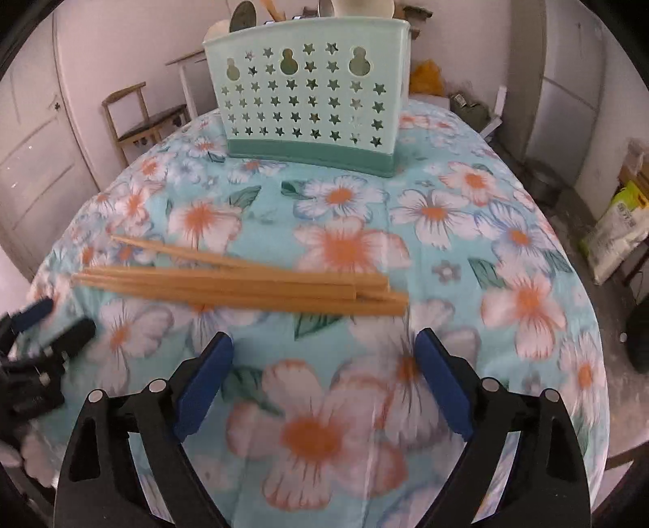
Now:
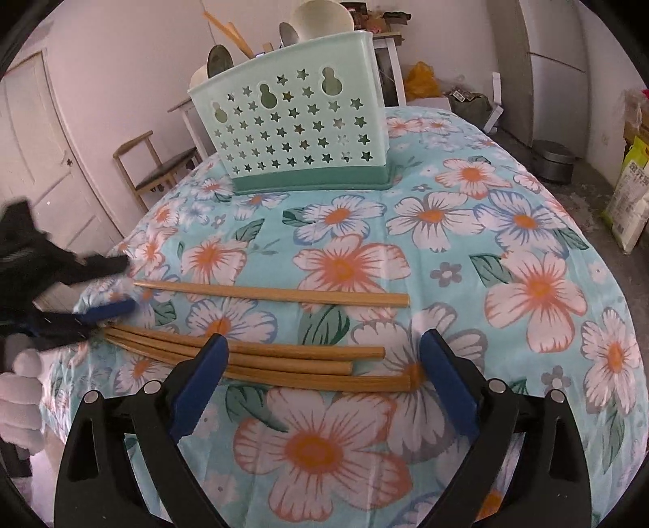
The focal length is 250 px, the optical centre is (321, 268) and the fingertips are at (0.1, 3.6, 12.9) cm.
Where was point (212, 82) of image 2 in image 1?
[233, 37]
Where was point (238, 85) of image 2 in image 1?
[260, 45]
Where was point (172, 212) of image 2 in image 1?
[160, 166]
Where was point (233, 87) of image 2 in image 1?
[254, 46]
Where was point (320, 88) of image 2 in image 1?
[346, 66]
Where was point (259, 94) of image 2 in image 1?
[280, 58]
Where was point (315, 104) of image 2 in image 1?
[337, 80]
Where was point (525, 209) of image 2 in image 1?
[521, 225]
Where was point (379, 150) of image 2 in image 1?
[390, 138]
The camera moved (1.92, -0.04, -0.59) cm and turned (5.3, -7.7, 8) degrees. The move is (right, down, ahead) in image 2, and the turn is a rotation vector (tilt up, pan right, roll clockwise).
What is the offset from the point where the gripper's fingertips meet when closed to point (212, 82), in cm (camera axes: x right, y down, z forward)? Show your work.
Same point in image 1: (233, 37)
Lens distortion: too large to triangulate
Depth by eye ≈ 16.9 cm
Right of the camera ≈ -10.2 cm
Down from the camera ≈ -17.4 cm
Offset = (right, down, depth) − fingertips = (-10.2, -17.4, 16.9) − (0.1, 3.6, 12.9) = (-10.3, -21.0, 4.0) cm
Between the fingers? no
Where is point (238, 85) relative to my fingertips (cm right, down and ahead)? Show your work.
Same point in image 1: (260, 45)
Lens distortion: too large to triangulate
Depth by eye ≈ 16.8 cm
Right of the camera ≈ -7.3 cm
Down from the camera ≈ -16.2 cm
Offset = (right, down, depth) − fingertips = (-7.3, -16.2, 16.8) − (0.1, 3.6, 12.9) = (-7.4, -19.8, 3.9) cm
Between the fingers? no
